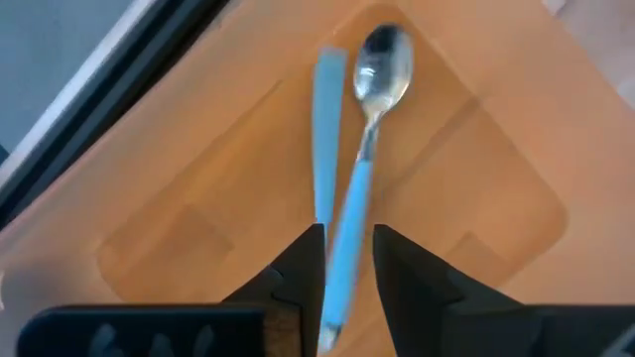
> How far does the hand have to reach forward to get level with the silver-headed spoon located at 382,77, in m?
0.07 m or so.
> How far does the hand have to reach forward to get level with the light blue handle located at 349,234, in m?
0.06 m or so.
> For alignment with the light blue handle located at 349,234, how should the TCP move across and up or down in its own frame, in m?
The in-plane displacement from the gripper axis to the light blue handle located at 349,234 amounts to 0.01 m right and 0.03 m down.
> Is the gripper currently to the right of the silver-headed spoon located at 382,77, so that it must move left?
nope
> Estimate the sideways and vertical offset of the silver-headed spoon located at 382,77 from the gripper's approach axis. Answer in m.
It's 0.02 m right and 0.05 m up in the gripper's frame.
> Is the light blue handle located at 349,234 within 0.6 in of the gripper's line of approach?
nope
